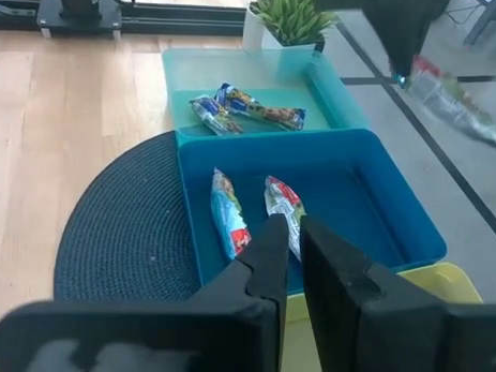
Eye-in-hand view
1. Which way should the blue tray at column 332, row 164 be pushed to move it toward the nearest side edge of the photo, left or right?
Right
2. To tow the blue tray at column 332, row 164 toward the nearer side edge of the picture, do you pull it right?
Yes
